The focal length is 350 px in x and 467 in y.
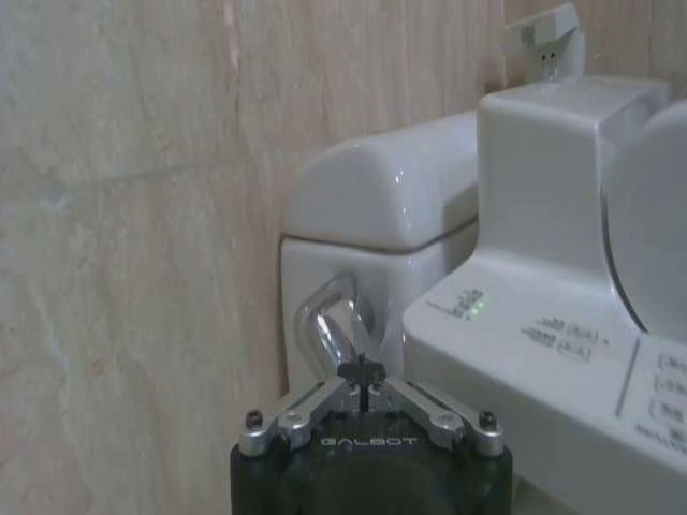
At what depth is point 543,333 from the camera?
6.43 inches

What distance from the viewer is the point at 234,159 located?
317 millimetres

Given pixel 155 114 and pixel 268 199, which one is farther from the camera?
pixel 268 199

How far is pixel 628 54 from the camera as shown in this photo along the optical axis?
0.635m

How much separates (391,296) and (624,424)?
0.148 m

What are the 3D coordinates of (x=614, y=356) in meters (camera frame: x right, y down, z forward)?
(0.114, 0.030, 0.146)

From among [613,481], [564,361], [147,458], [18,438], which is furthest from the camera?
[147,458]

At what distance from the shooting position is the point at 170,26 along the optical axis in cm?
27.8

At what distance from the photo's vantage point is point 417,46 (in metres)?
0.530

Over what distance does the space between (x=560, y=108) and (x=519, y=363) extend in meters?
0.112

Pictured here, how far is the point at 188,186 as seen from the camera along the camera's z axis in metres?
0.286

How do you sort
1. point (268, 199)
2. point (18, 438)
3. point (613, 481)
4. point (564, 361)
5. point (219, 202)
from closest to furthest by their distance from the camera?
point (613, 481)
point (564, 361)
point (18, 438)
point (219, 202)
point (268, 199)

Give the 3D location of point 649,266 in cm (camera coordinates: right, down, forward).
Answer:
(15.1, 0.1, 17.1)

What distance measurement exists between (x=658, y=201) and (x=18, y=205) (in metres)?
0.351

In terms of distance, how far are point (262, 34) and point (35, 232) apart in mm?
227

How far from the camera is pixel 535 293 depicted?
19.1 cm

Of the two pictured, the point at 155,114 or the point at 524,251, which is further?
the point at 155,114

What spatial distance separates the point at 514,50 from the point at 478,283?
2.022ft

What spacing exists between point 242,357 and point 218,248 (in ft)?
0.253

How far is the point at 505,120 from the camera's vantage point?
8.00 inches

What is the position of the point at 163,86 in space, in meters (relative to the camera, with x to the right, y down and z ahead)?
(-0.144, -0.105, 0.274)

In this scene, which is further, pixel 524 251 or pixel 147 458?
pixel 147 458

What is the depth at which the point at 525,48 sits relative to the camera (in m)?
0.656
